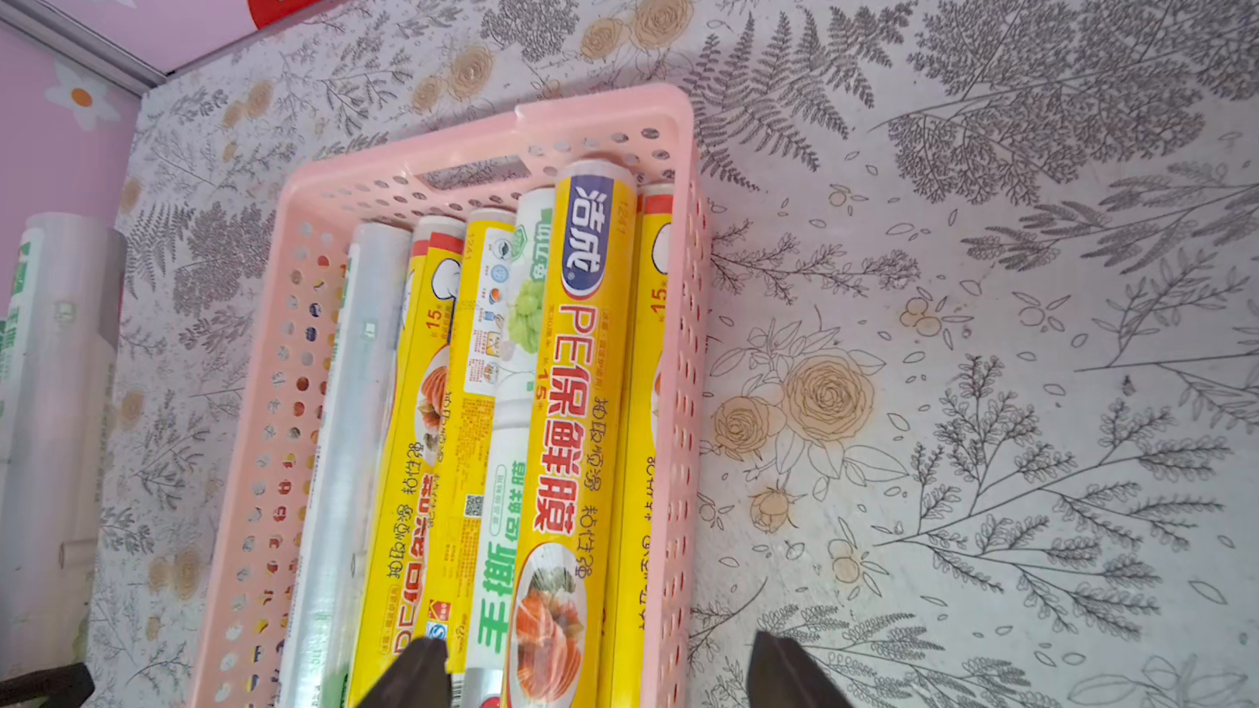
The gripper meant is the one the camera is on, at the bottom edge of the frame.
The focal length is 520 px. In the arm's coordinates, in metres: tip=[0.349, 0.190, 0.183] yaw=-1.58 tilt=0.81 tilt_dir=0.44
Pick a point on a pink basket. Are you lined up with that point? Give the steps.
Pink basket: pixel (631, 126)
Where the gripper would land if lowered straight down: (748, 581)
Offset right in the picture ≈ -0.025 m
Offset up in the picture ≈ 0.183 m
Picture right, in the arm's axes = (cos(yaw), sin(yaw)) = (cos(-1.58), sin(-1.58)) = (-0.009, -1.000)
Picture up, in the arm's axes = (-sin(yaw), cos(yaw)) = (1.000, -0.009)
Move = offset right * picture right + offset up * picture up = -0.025 * (-0.009, -1.000) + 0.183 * (1.000, -0.009) = (0.183, 0.023) m
New position = tip + move = (0.349, 0.190) + (0.183, 0.023) = (0.532, 0.213) m
Length of the move = sqrt(0.183^2 + 0.023^2) = 0.184 m
Lined up (within 0.02 m)? 0.184 >= 0.02, so no
